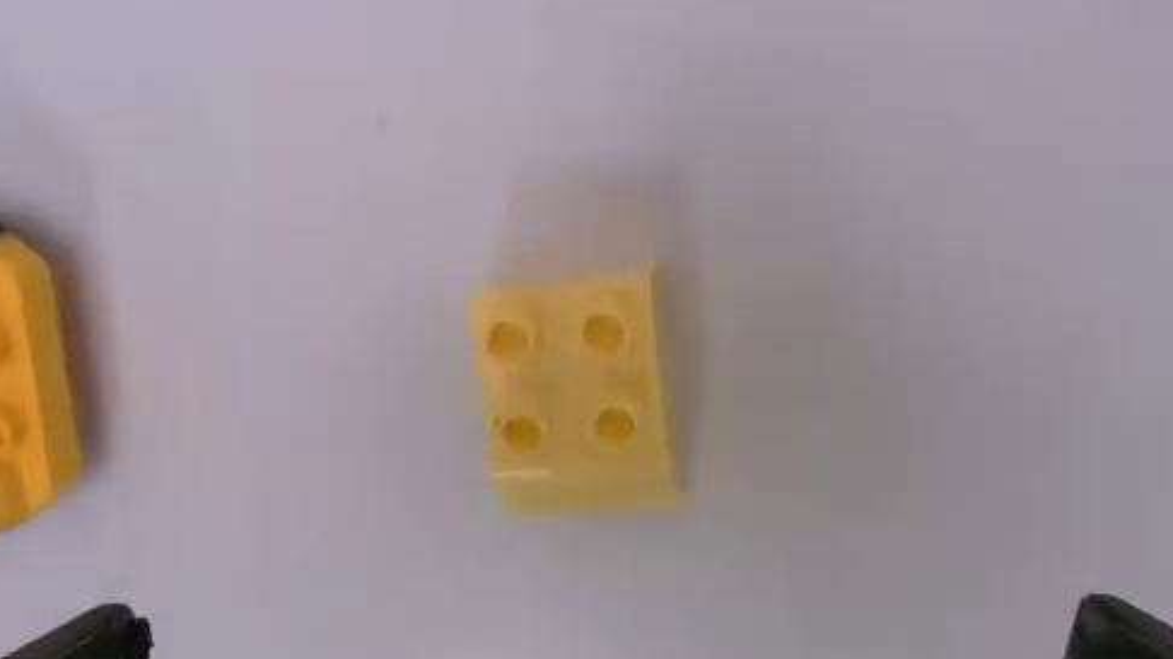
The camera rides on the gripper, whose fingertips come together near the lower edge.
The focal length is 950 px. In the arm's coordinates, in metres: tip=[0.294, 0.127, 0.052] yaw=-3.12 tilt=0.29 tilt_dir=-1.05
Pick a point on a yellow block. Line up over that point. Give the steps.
Yellow block: at (580, 394)
Spot straight below the gripper: (666, 439)
Gap right in the image ≈ -0.015 m
Gap up in the image ≈ 0.007 m
Image right, in the arm's axes = (cos(yaw), sin(yaw)) = (cos(-3.12), sin(-3.12)) = (-1.000, -0.022)
Image up, in the arm's axes = (-sin(yaw), cos(yaw)) = (0.022, -1.000)
Move = gap right · image right + gap up · image up = -0.015 · (-1.000, -0.022) + 0.007 · (0.022, -1.000) = (0.015, -0.007) m
New position = tip + move = (0.294, 0.127) + (0.015, -0.007) = (0.309, 0.120) m
Distance to move = √(0.015² + (-0.007)²) = 0.017 m
Lined up to begin with (within 0.02 m)? 0.017 < 0.02, so yes
